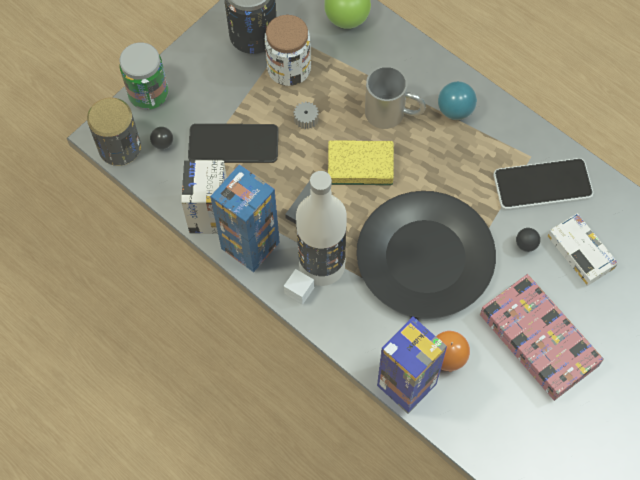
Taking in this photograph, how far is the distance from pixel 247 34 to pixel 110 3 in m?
0.977

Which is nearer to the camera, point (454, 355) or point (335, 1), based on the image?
point (454, 355)

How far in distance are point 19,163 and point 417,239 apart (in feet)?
3.846

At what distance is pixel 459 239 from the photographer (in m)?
1.937

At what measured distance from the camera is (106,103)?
6.327ft

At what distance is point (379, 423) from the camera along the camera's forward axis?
2.451 m

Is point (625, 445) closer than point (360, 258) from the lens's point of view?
Yes

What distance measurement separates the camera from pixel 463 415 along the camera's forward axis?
181.7 cm

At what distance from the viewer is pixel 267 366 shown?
98.63 inches

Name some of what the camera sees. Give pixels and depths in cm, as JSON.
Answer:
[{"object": "phone", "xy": [543, 184], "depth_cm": 197.4}, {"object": "ball", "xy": [528, 239], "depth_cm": 189.9}]

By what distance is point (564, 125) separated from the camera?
274.5cm

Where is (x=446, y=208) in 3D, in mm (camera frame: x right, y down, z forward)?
(211, -53, 1952)

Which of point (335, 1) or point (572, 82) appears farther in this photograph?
point (572, 82)

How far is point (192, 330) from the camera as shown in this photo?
100.03 inches

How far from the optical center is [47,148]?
2.731m

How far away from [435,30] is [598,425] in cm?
132.8

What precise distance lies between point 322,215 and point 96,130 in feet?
1.451

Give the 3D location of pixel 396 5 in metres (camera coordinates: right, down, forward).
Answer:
(0.189, -0.580, 2.890)
